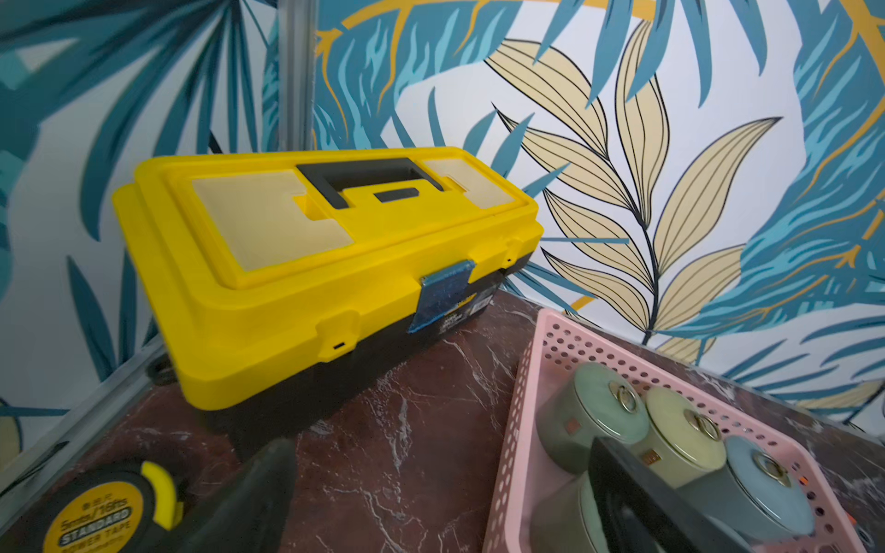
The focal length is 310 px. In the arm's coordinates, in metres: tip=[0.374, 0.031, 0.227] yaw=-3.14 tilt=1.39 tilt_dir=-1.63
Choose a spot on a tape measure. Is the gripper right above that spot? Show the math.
Tape measure: pixel (96, 512)
Spot straight below the gripper: below the image
Error right in the image ≈ -0.154 m
Error up in the image ≈ 0.019 m
Image right, in the arm's axes = (cos(yaw), sin(yaw)) = (cos(-3.14), sin(-3.14)) = (-1.000, -0.002)
Image up, in the arm's axes = (-sin(yaw), cos(yaw)) = (0.002, -1.000)
Move = error right × image right + error up × image up = -0.154 × (-1.000, -0.002) + 0.019 × (0.002, -1.000) = (0.154, -0.019) m
New position = tip + move = (0.374, 0.031) + (0.154, -0.019) = (0.528, 0.012) m
Distance to move = √(0.154² + (-0.019)²) = 0.155 m
Lined up (within 0.02 m)? 0.155 ≥ 0.02, so no
